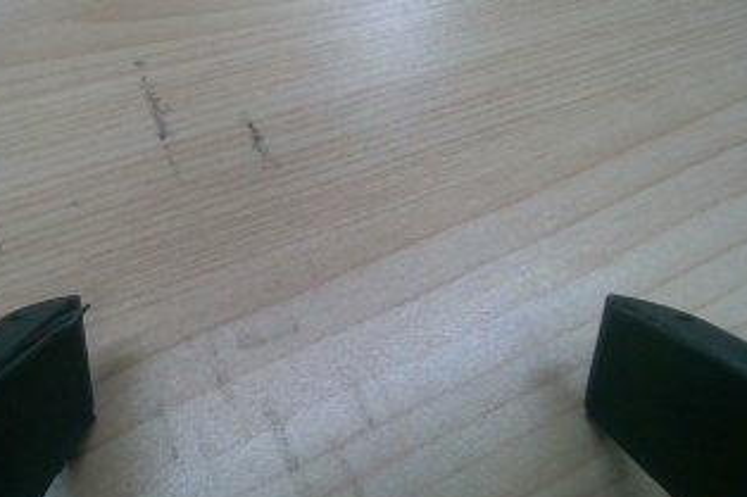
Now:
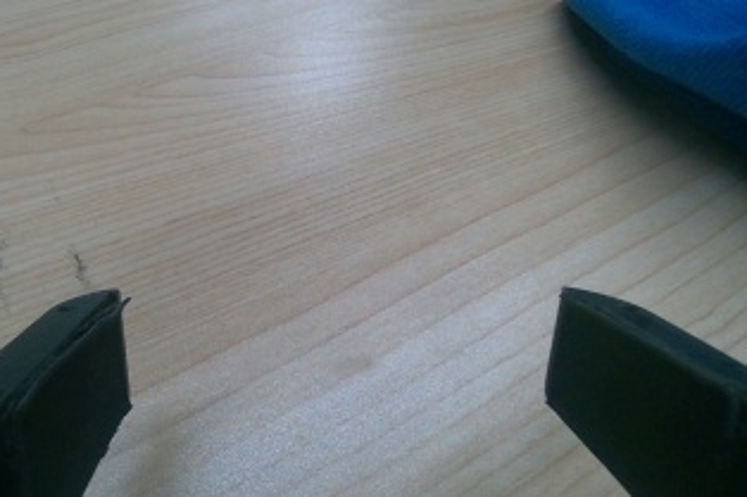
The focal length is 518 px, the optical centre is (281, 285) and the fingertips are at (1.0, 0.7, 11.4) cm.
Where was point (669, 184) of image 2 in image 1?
out of view
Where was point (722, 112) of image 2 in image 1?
out of view
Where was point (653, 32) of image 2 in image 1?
out of view
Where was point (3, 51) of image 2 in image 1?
out of view
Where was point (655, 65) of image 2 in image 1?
out of view
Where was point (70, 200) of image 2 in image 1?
[236, 65]
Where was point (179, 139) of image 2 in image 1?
[354, 4]
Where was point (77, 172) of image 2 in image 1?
[241, 35]
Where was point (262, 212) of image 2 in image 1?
[461, 88]
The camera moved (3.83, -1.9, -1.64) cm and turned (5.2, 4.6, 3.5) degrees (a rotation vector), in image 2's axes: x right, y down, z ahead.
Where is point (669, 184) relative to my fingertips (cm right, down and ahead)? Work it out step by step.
Same point in image 1: out of view, so can't triangulate
Depth by eye ≈ 16.9 cm
Right of the camera = (x - centre x) × depth / focal length = (669 - 281) × 16.9 / 518 = 12.7 cm
Down from the camera = (y - centre y) × depth / focal length = (184 - 285) × 16.9 / 518 = -3.3 cm
From the fingertips = (right, down, depth) - fingertips = (12.7, -3.3, 16.9) - (1.0, 0.7, 11.4) = (11.7, -4.0, 5.5) cm
Would the fingertips close on that exact spot? no
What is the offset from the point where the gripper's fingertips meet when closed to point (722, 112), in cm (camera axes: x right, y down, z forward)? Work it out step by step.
Same point in image 1: out of view, so can't triangulate
Depth by eye ≈ 17.4 cm
Right of the camera ≈ 15.0 cm
Down from the camera ≈ -5.9 cm
From the fingertips = (right, down, depth) - fingertips = (15.0, -5.9, 17.4) - (1.0, 0.7, 11.4) = (14.0, -6.6, 6.0) cm
Would the fingertips close on that exact spot? no
